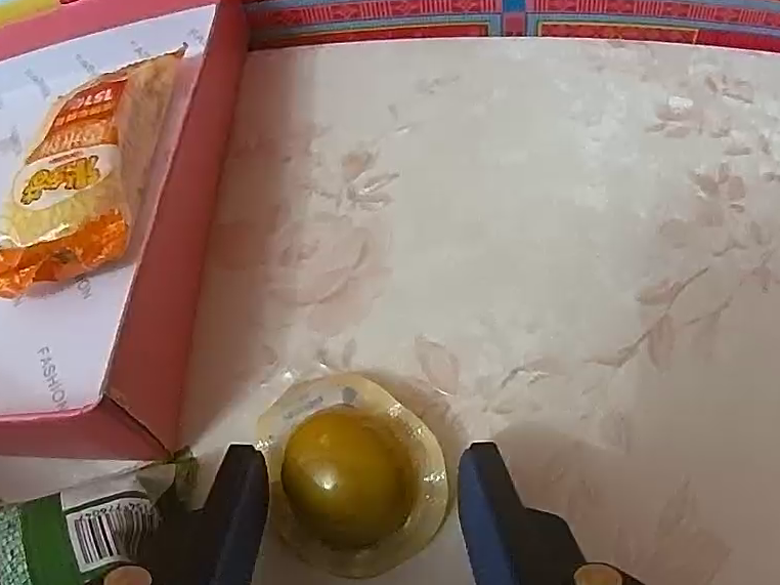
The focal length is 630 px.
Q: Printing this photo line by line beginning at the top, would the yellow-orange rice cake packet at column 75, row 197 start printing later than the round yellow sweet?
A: no
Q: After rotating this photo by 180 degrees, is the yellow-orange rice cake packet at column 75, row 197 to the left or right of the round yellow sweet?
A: right
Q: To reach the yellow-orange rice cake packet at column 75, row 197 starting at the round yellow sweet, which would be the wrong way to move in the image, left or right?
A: right
